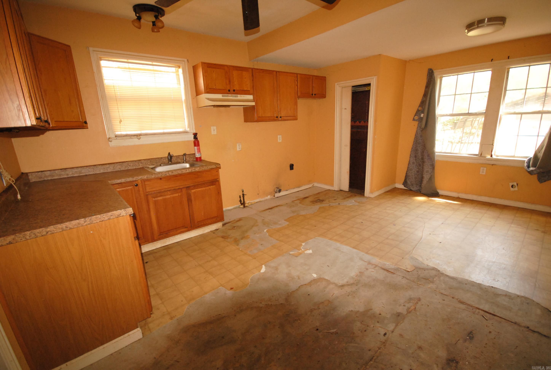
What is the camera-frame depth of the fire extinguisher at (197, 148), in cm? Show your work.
Edges: (195, 132), (199, 161)
Real size parallel to the image plane ≈ 43.0 cm
Size in the image = √((199 - 195)² + (161 - 132)²) = 29 px
Focal length ≈ 230 px
Depth = focal length × real size / size in the image = 230 × 43.0 / 29 = 341.0 cm
